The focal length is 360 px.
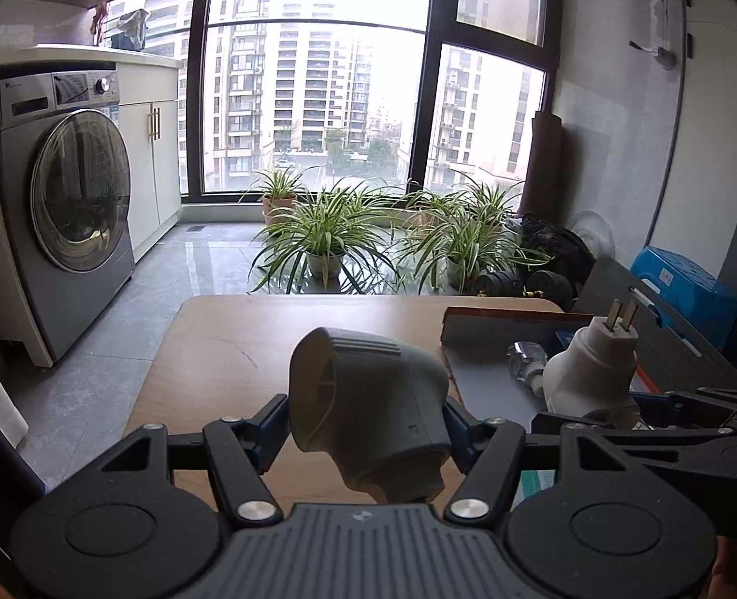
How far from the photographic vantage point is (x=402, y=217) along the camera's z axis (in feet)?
5.446

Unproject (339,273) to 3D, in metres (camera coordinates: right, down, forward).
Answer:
(-0.100, -0.092, 1.260)

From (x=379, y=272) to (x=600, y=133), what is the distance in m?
1.253

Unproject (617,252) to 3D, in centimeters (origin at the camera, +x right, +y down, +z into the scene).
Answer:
(105.5, -21.7, 125.9)

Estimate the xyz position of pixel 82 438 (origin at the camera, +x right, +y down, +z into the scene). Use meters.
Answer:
(-0.655, 0.306, 0.585)

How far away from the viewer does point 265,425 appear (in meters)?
0.109

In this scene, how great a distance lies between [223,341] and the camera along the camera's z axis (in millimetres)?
391

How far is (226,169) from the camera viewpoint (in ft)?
5.700

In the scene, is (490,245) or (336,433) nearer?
(336,433)

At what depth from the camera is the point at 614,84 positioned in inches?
44.51

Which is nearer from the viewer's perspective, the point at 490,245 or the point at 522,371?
the point at 522,371

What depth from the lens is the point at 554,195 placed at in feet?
5.259

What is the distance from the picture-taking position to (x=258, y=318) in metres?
0.435

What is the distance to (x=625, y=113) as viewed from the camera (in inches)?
43.66

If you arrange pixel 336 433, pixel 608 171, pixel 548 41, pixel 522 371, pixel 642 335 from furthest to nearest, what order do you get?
pixel 548 41, pixel 608 171, pixel 642 335, pixel 522 371, pixel 336 433

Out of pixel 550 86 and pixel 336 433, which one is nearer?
pixel 336 433

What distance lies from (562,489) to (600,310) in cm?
98.0

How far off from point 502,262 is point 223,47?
168.0cm

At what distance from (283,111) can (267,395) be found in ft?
5.556

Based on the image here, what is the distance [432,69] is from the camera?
1.546 m

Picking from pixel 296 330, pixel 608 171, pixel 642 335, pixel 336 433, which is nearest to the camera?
pixel 336 433

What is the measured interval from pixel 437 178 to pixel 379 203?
0.369 meters

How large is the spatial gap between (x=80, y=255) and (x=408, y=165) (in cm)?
158.2
